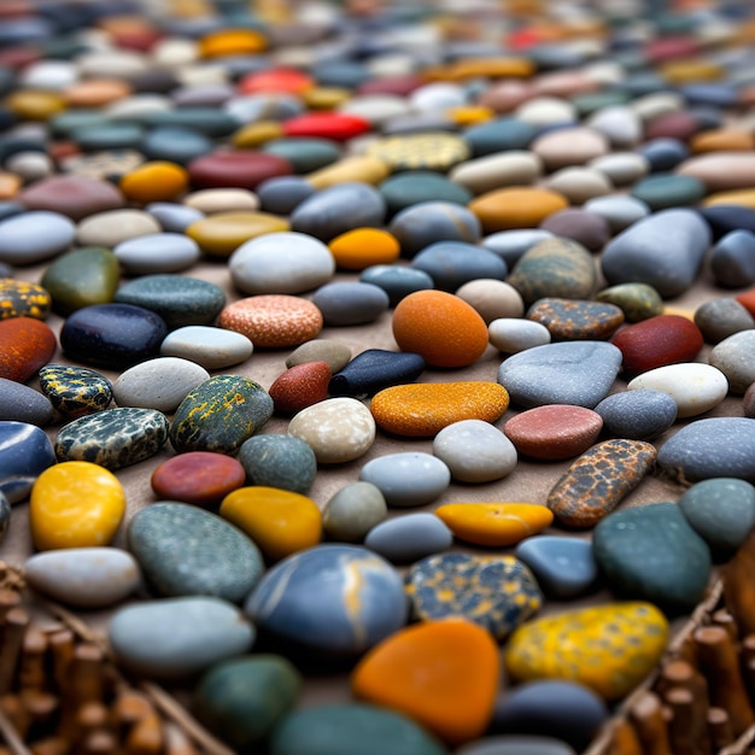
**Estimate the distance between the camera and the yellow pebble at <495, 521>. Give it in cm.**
37.5 cm

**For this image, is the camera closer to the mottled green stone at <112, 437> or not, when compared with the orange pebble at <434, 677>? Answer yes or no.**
no

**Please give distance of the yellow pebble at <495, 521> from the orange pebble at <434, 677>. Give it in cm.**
6.2 cm

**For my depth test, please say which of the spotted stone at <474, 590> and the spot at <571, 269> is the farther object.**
the spot at <571, 269>

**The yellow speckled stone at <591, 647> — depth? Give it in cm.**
34.0 cm

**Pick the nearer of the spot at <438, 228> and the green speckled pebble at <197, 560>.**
the green speckled pebble at <197, 560>

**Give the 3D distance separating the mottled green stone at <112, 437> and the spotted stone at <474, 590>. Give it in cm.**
12.1 cm

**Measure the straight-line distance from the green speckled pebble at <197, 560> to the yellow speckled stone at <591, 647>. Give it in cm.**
10.5 cm

